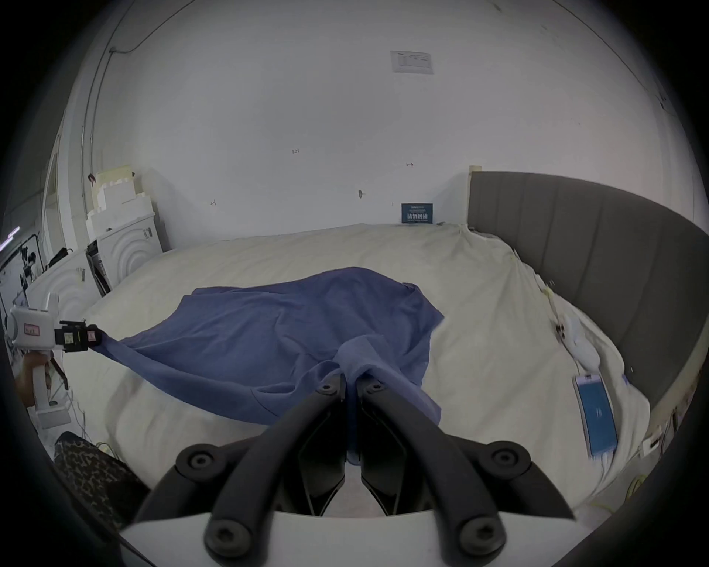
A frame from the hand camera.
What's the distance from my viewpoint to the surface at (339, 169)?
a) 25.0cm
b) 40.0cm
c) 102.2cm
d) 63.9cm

c)

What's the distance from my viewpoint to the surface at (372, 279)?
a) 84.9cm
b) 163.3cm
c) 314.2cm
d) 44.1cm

d)

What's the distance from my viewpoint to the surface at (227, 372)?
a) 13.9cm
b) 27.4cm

b)

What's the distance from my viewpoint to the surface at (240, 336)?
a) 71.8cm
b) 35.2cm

b)

